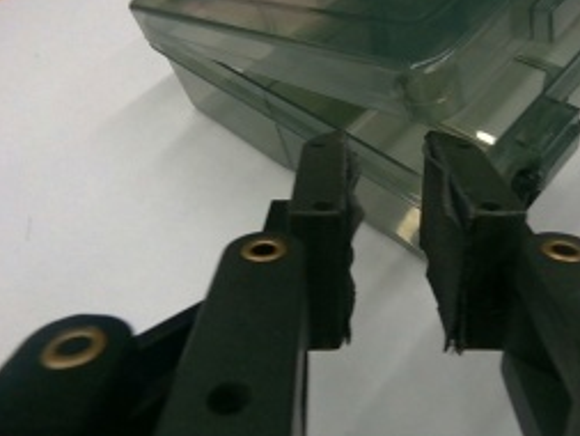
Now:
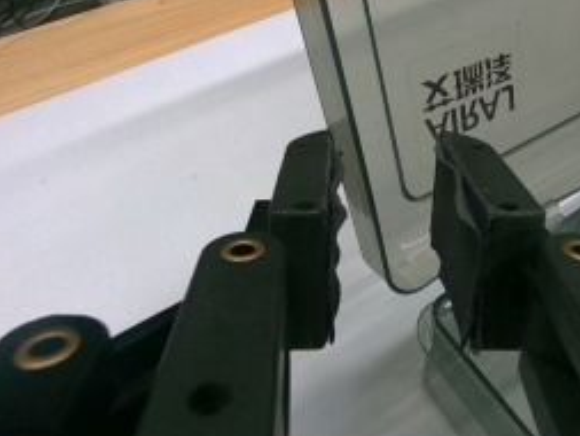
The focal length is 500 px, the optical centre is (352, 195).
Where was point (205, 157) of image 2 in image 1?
[43, 43]
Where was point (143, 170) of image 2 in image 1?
out of view
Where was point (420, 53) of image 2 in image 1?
out of view
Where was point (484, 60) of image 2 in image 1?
out of view
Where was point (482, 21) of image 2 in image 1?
out of view
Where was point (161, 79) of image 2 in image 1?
[4, 10]
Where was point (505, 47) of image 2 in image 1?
out of view
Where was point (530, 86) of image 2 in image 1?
out of view
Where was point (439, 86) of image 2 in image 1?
out of view
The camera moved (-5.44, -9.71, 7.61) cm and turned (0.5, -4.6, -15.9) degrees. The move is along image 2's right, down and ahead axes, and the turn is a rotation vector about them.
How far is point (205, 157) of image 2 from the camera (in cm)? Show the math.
Same point in image 1: (43, 43)
Lens distortion: small
Without the rotation = (43, 43) rotated by (-0.5, 4.6, 15.9) degrees = (146, -16)
Disparity in y = -16 - 157 = -173 px
Pixels from centre = -16 - 195 = -211 px
Depth = (focal length * move down - pixels from centre * move ahead) / disparity = (500 * (-9.71) - (-211) * 7.61) / (-173) = (-4855 - (-1605.71)) / (-173) = -3249.29 / (-173) = 18.8 cm
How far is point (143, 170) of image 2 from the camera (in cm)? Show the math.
Same point in image 1: out of view, so can't triangulate
Estimated depth ~ 18.1 cm
